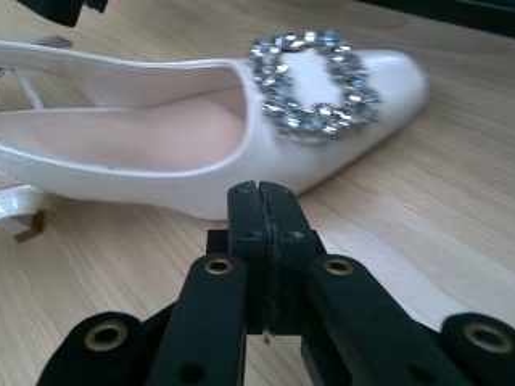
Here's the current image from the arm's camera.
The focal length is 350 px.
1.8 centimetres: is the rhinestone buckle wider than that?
Yes.
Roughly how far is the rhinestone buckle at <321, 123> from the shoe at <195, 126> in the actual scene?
About 6.2 centimetres.
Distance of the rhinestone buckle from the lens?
About 12.7 centimetres.
